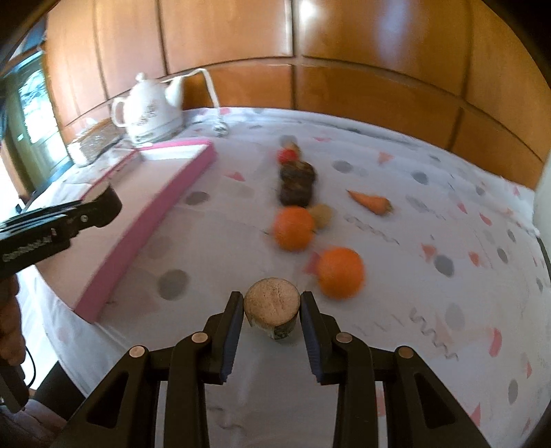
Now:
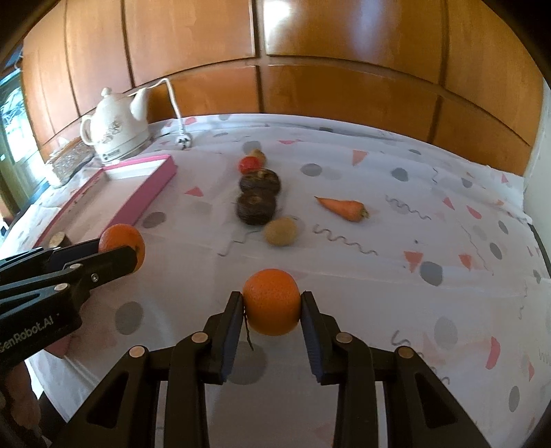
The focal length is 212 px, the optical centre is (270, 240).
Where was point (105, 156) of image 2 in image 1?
[138, 138]
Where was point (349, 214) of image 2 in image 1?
[375, 207]
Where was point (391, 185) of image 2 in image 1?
[412, 186]
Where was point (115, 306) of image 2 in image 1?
[157, 273]
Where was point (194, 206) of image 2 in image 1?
[236, 189]
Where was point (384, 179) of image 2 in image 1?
[407, 181]
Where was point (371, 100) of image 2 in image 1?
[397, 106]
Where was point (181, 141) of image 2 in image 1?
[217, 130]
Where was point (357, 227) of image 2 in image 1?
[382, 219]
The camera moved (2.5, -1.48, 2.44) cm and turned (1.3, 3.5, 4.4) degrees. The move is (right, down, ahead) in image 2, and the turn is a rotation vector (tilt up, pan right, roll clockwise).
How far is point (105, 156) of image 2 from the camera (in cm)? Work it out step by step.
Match in image 1: (138, 138)
Lens distortion: too large to triangulate
Depth ≈ 35.2 cm
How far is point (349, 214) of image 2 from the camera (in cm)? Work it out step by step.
Match in image 1: (375, 207)
Lens distortion: too large to triangulate
Depth ≈ 20.6 cm
